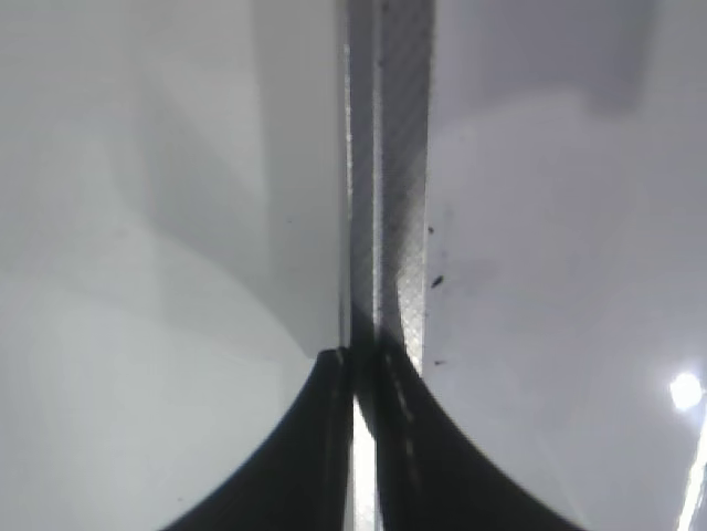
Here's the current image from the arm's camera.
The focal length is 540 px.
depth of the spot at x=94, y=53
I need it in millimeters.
roughly 100 mm
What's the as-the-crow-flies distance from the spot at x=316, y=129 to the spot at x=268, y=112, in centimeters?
roughly 1.0 cm
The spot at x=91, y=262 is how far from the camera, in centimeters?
roughly 11.5 cm
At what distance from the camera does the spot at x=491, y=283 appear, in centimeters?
roughly 12.0 cm
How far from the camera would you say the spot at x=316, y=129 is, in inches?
roughly 4.3 in
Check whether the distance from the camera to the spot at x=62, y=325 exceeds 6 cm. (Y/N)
Y
